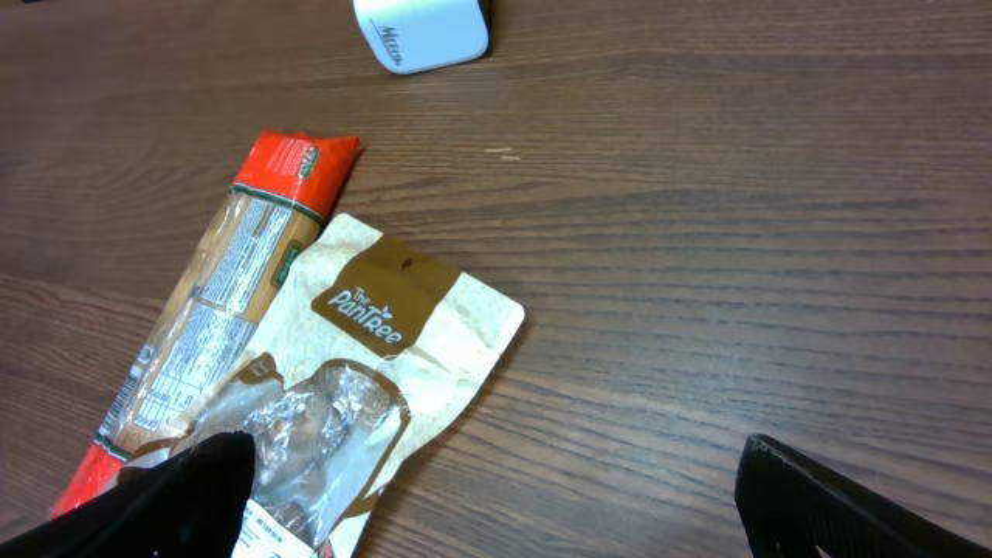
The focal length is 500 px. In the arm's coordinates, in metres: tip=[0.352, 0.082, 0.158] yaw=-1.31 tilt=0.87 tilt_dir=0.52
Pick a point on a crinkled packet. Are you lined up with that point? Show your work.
Crinkled packet: at (380, 340)
Where the gripper would land if lowered straight down: (594, 479)
Gap right in the picture ≈ -0.108 m
Gap up in the picture ≈ 0.071 m
Picture right, in the arm's axes = (cos(yaw), sin(yaw)) = (cos(-1.31), sin(-1.31)) = (0.258, -0.966)
Picture up, in the arm's axes = (-sin(yaw), cos(yaw)) = (0.966, 0.258)
Move = gap right × picture right + gap up × picture up = -0.108 × (0.258, -0.966) + 0.071 × (0.966, 0.258) = (0.041, 0.123) m
Goal = tip + move = (0.352, 0.082) + (0.041, 0.123) = (0.393, 0.205) m
Distance to move = √(0.041² + 0.123²) = 0.130 m
Lined up (within 0.02 m)? 0.130 ≥ 0.02, so no
